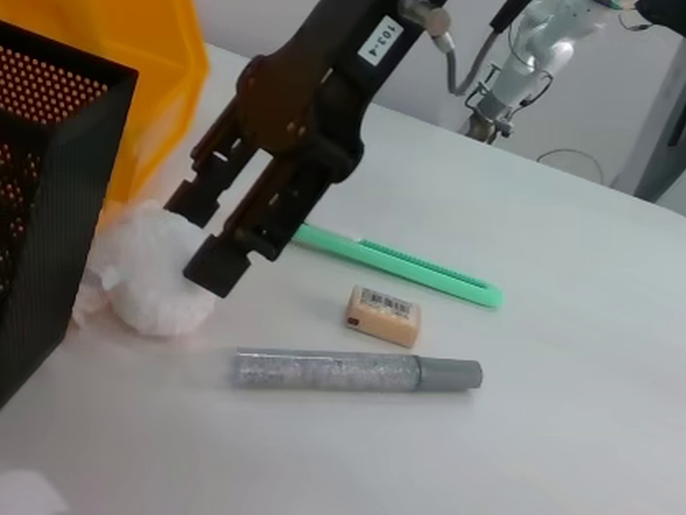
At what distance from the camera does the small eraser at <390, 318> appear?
442 mm
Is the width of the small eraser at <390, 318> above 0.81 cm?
yes
